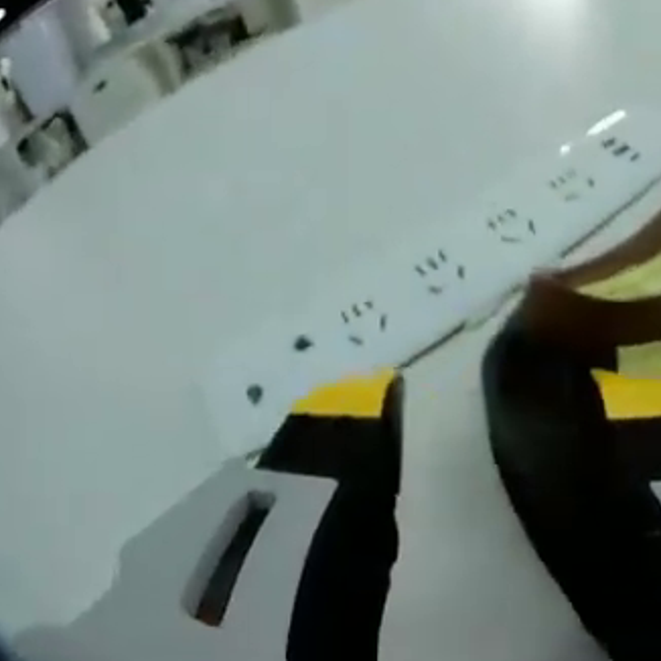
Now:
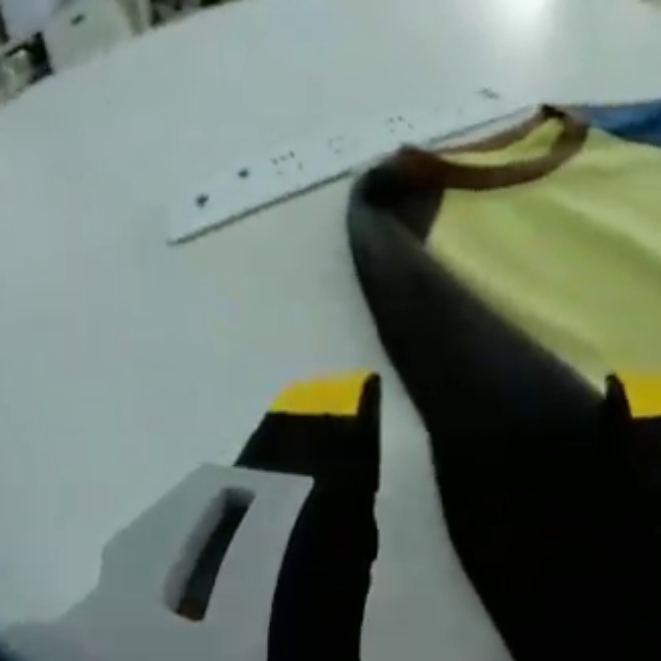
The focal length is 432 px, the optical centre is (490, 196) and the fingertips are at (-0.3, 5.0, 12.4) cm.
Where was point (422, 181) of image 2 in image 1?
[580, 341]
